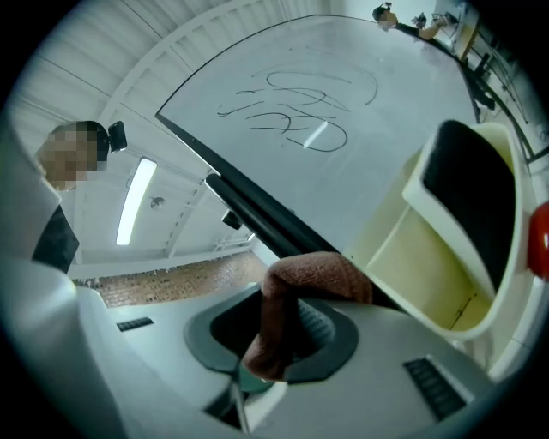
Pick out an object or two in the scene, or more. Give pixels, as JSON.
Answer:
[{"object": "dark inset", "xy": [472, 193]}]

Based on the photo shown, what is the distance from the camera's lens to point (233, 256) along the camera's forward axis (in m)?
4.118

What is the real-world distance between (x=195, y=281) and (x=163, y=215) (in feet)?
4.665

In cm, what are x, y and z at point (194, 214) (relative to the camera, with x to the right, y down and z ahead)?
(-138.1, -4.4, 216.1)

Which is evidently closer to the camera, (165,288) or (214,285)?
(165,288)

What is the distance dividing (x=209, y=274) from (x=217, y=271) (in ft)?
0.985

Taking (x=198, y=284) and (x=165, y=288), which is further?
(x=198, y=284)

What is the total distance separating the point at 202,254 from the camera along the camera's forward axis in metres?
3.150

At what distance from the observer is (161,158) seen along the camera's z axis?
131.3 cm

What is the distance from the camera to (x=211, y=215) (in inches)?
112.56

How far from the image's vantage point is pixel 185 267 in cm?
240.0

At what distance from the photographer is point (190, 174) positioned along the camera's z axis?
5.983 ft

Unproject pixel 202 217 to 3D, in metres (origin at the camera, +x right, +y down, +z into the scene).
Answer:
(-1.496, 0.003, 2.648)

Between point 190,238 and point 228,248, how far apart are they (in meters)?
1.567

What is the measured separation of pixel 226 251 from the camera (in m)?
3.967

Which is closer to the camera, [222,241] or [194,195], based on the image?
[194,195]

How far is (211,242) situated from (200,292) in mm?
1607

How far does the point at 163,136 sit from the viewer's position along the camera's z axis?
115.9cm
